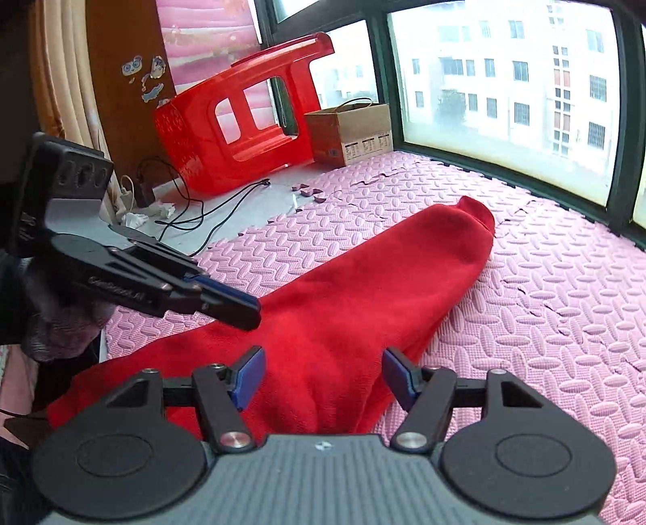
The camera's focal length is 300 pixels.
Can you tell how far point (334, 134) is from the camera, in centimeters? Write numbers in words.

Sixty-five centimetres.

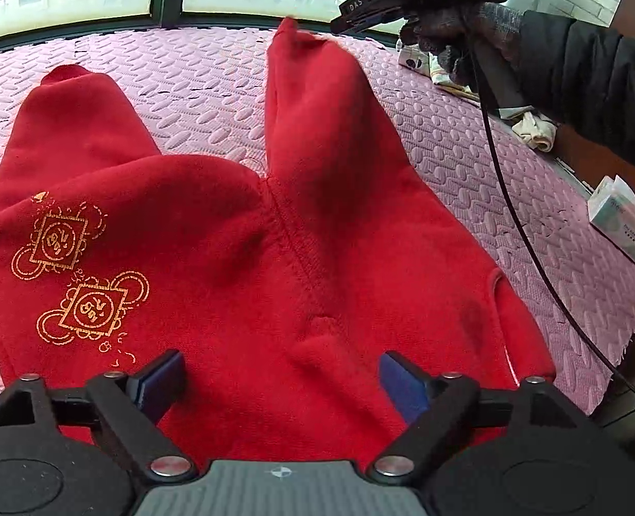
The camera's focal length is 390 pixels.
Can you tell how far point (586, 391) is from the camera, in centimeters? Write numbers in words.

Twenty-two centimetres.

